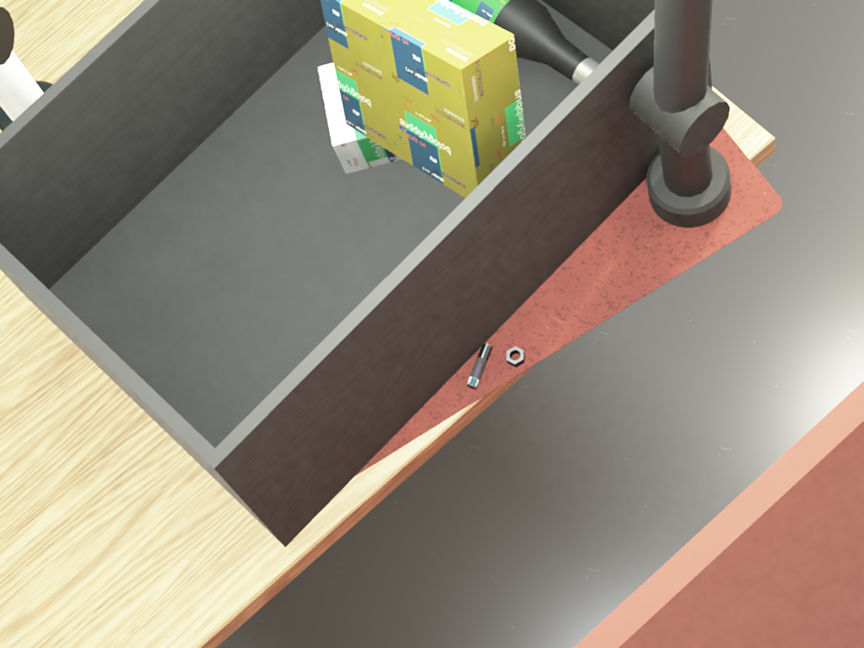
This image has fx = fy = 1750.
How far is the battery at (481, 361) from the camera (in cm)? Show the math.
Real size ≈ 4.5 cm
Edge pixels: (471, 387), (488, 344)
Size in the image = sqrt((488 - 471)^2 + (387 - 344)^2) = 46 px
Depth = focal length * real size / size in the image = 1750 * 4.5 / 46 = 171.2 cm
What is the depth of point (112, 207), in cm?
178.6
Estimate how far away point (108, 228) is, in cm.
180.2
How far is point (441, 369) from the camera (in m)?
1.642
